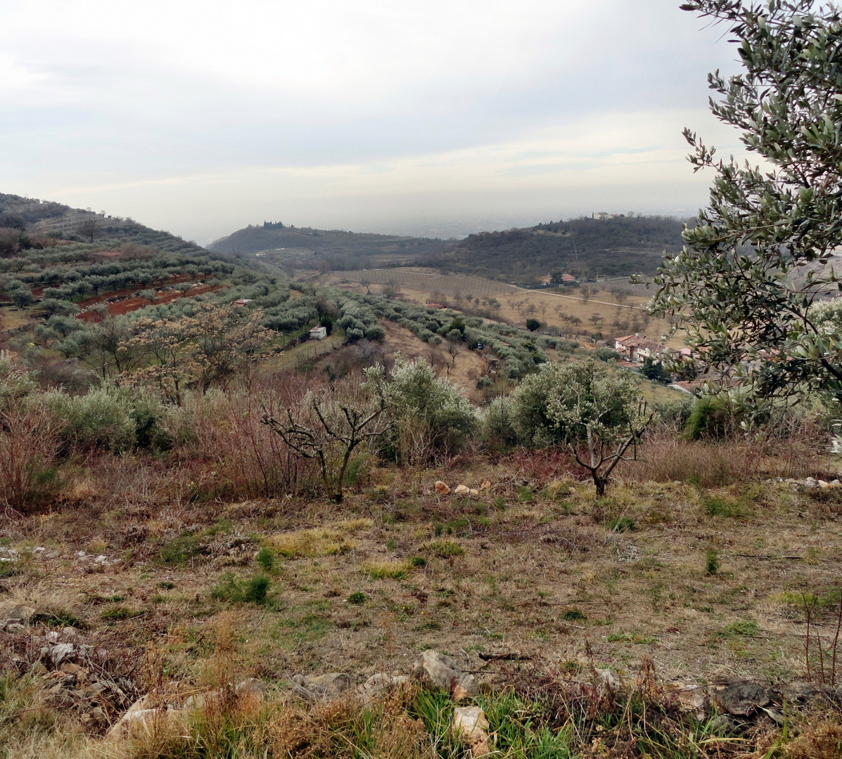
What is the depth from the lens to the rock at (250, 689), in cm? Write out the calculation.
Opposite edges: (234, 689), (265, 689)
Real size across the view ≈ 21.6 cm
Size in pixels = 265 - 234 = 31 px
Focal length ≈ 460 px
Depth = focal length × real size / size in pixels = 460 × 21.6 / 31 = 320.5 cm
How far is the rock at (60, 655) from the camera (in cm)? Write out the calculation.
Opposite edges: (49, 660), (73, 645)
Real size across the view ≈ 22.7 cm
Size in pixels = √((73 - 49)² + (660 - 645)²) = 28 px
Depth = focal length × real size / size in pixels = 460 × 22.7 / 28 = 372.9 cm
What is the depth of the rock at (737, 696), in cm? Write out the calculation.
Opposite edges: (712, 698), (770, 698)
Real size across the view ≈ 36.2 cm
Size in pixels = 770 - 712 = 58 px
Depth = focal length × real size / size in pixels = 460 × 36.2 / 58 = 287.1 cm
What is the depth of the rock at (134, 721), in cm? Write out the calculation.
Opposite edges: (108, 733), (161, 710)
Real size across the view ≈ 34.9 cm
Size in pixels = √((161 - 108)² + (733 - 710)²) = 58 px
Depth = focal length × real size / size in pixels = 460 × 34.9 / 58 = 276.8 cm
